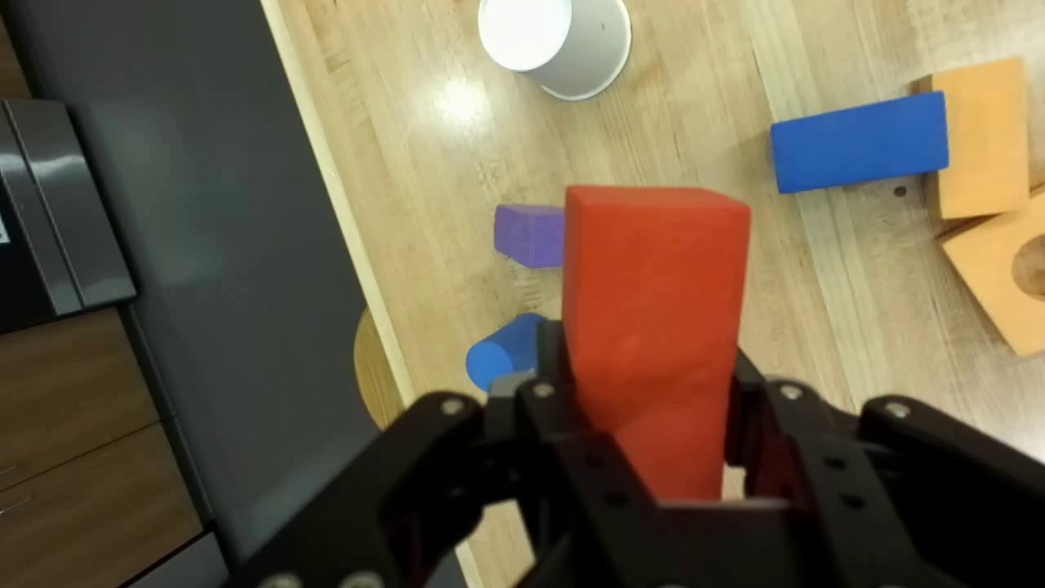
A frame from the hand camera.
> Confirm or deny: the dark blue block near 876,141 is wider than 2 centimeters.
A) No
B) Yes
B
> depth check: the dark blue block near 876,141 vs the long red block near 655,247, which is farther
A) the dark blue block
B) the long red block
A
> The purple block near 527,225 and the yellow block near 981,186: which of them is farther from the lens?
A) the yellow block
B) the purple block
B
